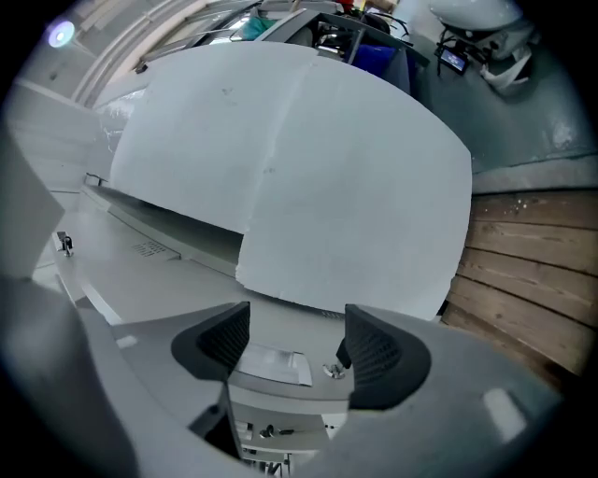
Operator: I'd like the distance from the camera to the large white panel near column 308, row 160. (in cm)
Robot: ~20.2 cm
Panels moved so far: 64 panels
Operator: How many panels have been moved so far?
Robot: 64 panels
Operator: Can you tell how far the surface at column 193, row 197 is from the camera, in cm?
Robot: ~21.9 cm
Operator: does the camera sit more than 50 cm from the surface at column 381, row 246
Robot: No
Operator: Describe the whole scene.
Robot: A wide, round-edged view looks down past two gripper fingers at pale flat panels lying over a light grey cabinet or similar unit. Brown wooden boards are on the right, and assorted items are cluttered together at the top. Keys or small metal pieces sit in locks on the grey surfaces below.
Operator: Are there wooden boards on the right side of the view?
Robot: Yes, there are.
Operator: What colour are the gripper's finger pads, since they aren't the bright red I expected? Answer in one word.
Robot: Black
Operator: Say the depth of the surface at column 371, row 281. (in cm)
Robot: ~22.9 cm
